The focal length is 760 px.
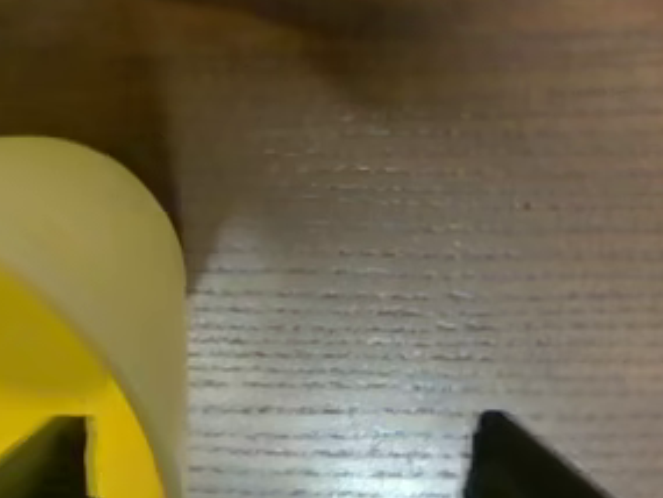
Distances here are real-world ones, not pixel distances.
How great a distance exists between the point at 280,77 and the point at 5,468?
89 millimetres

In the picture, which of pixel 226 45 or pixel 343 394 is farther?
pixel 343 394

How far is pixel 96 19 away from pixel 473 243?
0.279 ft

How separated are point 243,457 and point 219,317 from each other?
0.032 meters

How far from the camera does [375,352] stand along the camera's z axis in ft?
0.519

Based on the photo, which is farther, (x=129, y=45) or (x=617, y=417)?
(x=617, y=417)

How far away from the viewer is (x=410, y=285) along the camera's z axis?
0.507 feet

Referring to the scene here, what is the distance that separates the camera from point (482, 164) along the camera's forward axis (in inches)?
5.86

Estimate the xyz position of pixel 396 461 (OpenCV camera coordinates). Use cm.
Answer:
(1.3, 4.4, 16.5)

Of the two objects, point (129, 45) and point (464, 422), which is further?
point (464, 422)

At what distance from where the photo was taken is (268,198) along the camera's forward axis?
148mm

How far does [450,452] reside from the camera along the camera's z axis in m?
0.165

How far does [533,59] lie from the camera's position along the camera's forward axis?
144 millimetres

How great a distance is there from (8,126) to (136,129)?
0.084 feet

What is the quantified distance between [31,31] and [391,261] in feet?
0.273

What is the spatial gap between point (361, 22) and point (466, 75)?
0.073ft

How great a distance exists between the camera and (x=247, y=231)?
0.150m

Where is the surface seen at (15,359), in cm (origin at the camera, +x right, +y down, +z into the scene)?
(-6.4, 2.2, 14.9)

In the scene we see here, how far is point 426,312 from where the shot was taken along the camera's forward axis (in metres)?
0.157

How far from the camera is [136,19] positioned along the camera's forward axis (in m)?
0.137

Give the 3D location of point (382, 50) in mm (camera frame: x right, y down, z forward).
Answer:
(9, -38, 142)
